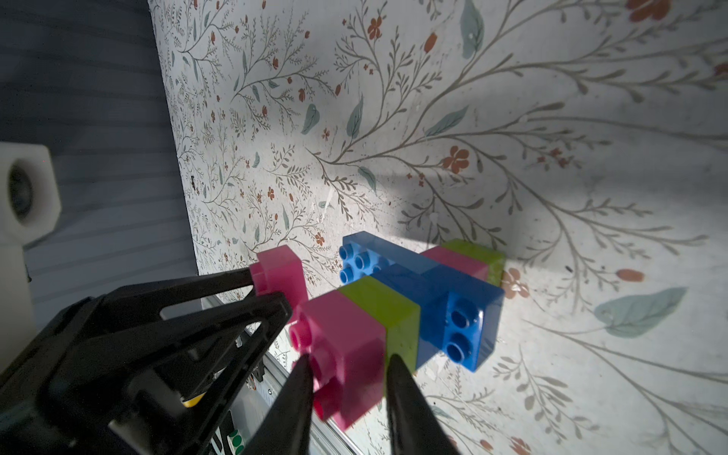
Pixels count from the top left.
Q1. Compare the depth of the surface at (552, 431) and the surface at (527, 91). Which is farther?
A1. the surface at (552, 431)

Q2. what depth is the surface at (219, 189) at
A2. Roughly 46.6 cm.

Q3. Determine whether the surface at (263, 176) is positioned farther from the camera than the surface at (465, 52).
A3. Yes

Q4. Give me the depth of the surface at (531, 207).
A4. Its depth is about 13.6 cm.

Q5. Find the depth of the surface at (170, 240).
A5. Maybe 67.7 cm.

